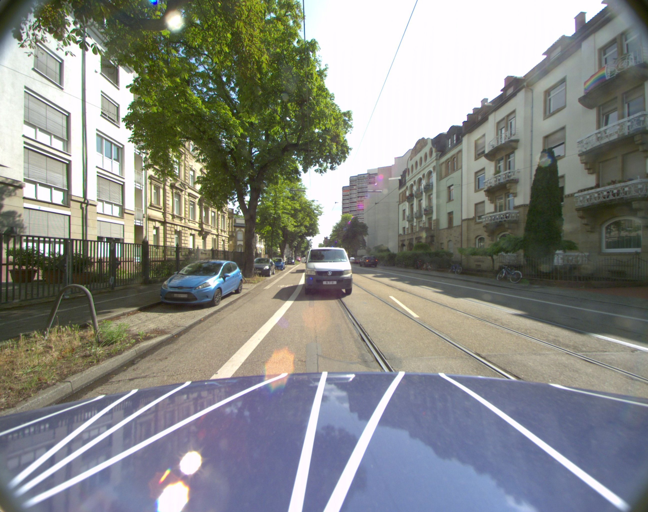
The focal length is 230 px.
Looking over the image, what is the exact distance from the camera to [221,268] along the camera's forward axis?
8.40 m

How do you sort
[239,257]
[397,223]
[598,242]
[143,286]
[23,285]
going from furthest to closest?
1. [397,223]
2. [239,257]
3. [598,242]
4. [143,286]
5. [23,285]

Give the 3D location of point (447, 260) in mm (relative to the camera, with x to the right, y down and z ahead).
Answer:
(13541, 186, 25259)

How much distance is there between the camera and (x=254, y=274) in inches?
560

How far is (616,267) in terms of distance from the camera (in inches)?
512

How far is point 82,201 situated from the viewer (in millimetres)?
13700

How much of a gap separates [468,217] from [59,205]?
34.0 m

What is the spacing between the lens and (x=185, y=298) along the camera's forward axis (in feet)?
21.9

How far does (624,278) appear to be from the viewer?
42.3 ft

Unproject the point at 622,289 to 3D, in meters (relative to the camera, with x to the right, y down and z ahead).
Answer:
(13.92, 1.46, 10.67)

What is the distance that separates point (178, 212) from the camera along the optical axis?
2398 centimetres

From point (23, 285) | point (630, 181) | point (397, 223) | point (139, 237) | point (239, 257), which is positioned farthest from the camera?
point (397, 223)

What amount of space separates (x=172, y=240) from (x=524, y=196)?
3212cm

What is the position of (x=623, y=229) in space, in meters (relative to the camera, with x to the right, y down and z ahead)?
(17.64, -1.71, 13.47)

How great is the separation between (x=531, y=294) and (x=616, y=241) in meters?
8.97

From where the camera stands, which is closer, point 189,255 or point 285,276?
point 189,255

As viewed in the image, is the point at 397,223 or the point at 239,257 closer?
the point at 239,257

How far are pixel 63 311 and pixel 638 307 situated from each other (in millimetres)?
17755

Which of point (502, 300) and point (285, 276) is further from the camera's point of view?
point (285, 276)

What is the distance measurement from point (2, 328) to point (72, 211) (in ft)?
39.9

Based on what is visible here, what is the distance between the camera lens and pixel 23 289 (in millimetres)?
6399

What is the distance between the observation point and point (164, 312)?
706 centimetres

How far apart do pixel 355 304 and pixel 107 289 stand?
974 centimetres
